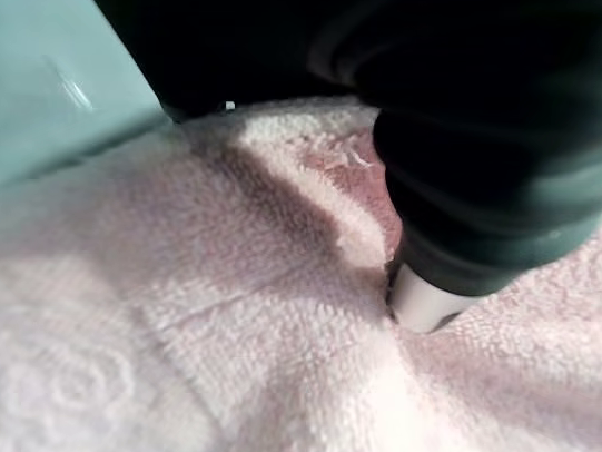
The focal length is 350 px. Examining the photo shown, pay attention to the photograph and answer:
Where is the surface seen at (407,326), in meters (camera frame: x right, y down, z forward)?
(0.028, 0.027, 0.090)

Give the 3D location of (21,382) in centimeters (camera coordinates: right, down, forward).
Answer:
(-9.4, 5.3, 11.7)

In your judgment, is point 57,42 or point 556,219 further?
point 57,42

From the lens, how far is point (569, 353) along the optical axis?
93 mm

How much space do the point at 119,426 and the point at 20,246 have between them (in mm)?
71

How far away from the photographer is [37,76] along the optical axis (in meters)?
0.199

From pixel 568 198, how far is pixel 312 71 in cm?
5.2

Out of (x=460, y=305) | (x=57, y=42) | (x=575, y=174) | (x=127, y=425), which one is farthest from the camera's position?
(x=57, y=42)

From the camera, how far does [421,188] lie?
0.212 feet

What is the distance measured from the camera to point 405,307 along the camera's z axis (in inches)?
3.19

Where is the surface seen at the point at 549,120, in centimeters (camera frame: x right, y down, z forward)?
(3.2, -1.4, 4.6)

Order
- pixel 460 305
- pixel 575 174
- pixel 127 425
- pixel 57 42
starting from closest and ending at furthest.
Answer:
pixel 575 174 → pixel 460 305 → pixel 127 425 → pixel 57 42

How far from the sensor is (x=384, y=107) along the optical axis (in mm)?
64

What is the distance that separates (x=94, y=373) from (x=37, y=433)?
2.8 cm

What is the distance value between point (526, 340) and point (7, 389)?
0.543 feet

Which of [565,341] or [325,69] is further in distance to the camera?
[565,341]

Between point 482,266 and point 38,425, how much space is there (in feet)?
0.471

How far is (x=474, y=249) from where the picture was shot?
2.55 inches

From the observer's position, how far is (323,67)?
6.7 centimetres

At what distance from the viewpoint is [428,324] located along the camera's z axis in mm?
85

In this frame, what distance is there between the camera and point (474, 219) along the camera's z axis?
60mm

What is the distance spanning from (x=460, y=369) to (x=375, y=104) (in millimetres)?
77

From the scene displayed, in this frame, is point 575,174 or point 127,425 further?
point 127,425
